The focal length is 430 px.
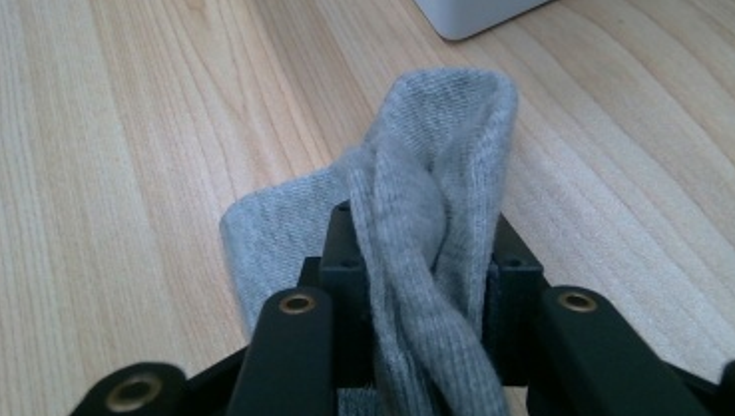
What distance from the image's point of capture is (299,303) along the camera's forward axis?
0.231 ft

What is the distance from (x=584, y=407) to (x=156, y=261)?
116mm

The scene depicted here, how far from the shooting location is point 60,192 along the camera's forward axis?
141 millimetres

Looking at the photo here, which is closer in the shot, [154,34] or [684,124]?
[684,124]

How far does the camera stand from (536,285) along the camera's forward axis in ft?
0.239

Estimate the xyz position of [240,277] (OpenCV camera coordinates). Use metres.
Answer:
(-0.030, 0.016, 0.103)

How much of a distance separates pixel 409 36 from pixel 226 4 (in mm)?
70

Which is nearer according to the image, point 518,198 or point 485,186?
point 485,186

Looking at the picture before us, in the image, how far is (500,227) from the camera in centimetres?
8.5

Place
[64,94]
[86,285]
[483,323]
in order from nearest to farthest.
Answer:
1. [483,323]
2. [86,285]
3. [64,94]

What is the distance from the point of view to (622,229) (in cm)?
11.1

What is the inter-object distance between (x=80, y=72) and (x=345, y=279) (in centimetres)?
14.4

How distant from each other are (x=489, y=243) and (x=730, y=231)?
2.96 inches

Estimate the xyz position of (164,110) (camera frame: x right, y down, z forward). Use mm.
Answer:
(-68, -33, 146)

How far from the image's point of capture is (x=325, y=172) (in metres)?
0.106

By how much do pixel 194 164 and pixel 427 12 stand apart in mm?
89

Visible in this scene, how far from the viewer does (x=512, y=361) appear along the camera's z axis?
7.5cm

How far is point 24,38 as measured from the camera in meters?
0.168

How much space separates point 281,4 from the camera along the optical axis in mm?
155

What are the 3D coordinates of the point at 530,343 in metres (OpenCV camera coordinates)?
(0.027, 0.022, 0.071)

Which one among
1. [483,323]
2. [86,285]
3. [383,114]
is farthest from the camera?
[86,285]

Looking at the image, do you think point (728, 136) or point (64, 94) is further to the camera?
point (64, 94)

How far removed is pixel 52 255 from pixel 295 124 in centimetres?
8.4
